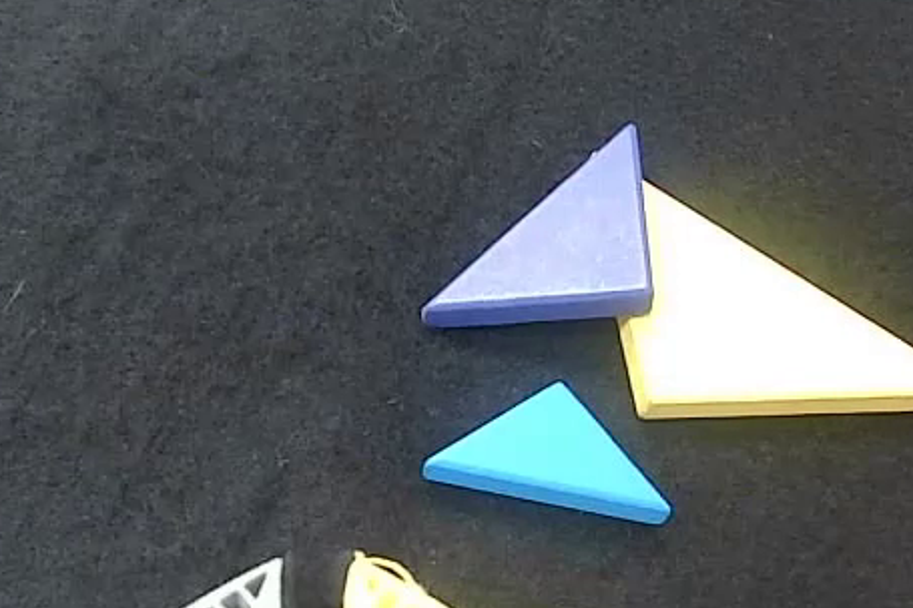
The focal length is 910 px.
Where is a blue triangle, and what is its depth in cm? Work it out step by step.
Location: (546, 456)
Edges: (543, 504), (567, 386)
Apparent size = √((567 − 543)² + (504 − 386)²) = 120 px
Actual size ≈ 2.5 cm
Distance = focal length × actual size ÷ apparent size = 910 × 2.5 ÷ 120 = 19.0 cm
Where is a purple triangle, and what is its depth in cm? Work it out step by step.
Location: (556, 255)
Edges: (522, 216), (612, 316)
Apparent size = √((612 − 522)² + (316 − 216)²) = 135 px
Actual size ≈ 3.0 cm
Distance = focal length × actual size ÷ apparent size = 910 × 3.0 ÷ 135 = 20.2 cm
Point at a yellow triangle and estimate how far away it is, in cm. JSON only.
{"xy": [757, 336], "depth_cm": 19.3}
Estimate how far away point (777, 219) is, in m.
0.22
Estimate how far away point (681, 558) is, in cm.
18.1
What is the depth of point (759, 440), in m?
0.19
